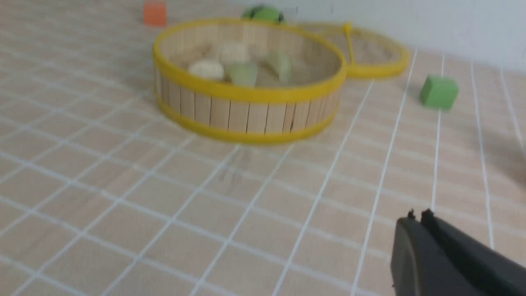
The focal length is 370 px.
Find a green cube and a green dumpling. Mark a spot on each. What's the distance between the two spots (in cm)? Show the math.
Green cube: pixel (439, 93), depth ≈ 48.9 cm
Green dumpling: pixel (241, 71), depth ≈ 41.1 cm
Offset in the image plane ≈ 25.2 cm
Depth offset = 48.9 - 41.1 = 7.8 cm
Straight-line distance = √(offset in the image plane² + depth offset²) = √(25.2² + 7.8²) = 26.4 cm
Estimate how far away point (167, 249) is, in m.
0.27
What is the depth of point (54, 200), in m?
0.29
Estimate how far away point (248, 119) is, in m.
0.37
